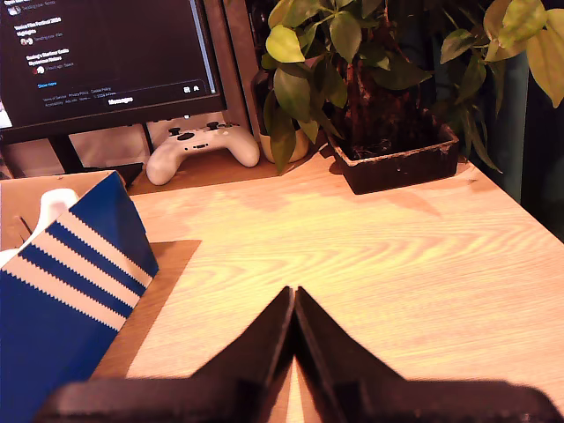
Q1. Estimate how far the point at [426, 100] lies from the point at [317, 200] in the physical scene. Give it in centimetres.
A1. 19.6 cm

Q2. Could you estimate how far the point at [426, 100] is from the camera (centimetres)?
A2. 50.5 cm

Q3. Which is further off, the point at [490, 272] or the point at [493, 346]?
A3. The point at [490, 272]

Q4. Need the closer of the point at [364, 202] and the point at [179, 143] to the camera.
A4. The point at [364, 202]

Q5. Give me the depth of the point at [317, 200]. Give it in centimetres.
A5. 45.4 cm

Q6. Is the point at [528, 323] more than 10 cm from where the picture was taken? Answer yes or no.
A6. Yes

